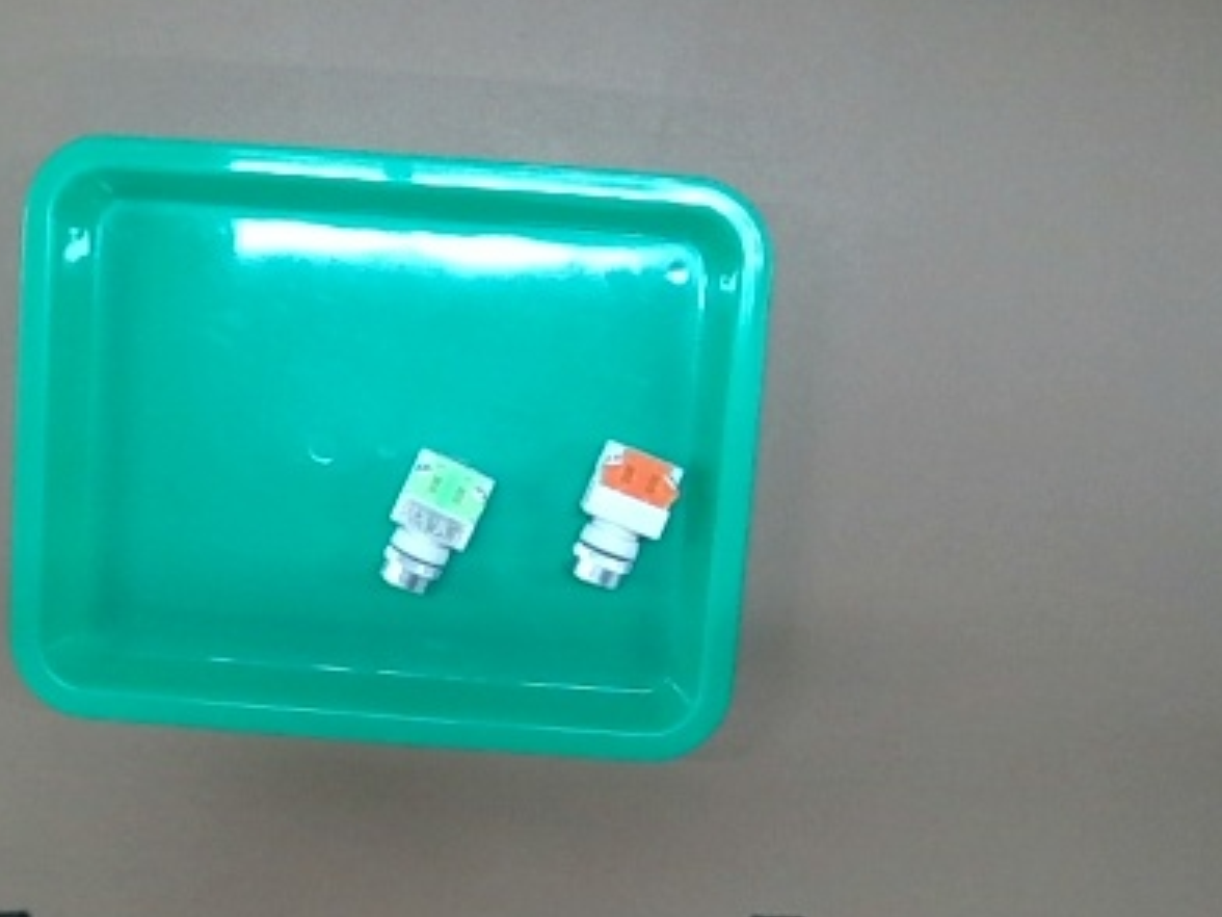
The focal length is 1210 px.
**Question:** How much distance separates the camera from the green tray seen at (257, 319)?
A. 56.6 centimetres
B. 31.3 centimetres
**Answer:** A

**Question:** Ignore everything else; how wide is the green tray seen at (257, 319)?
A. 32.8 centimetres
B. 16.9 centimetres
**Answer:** A

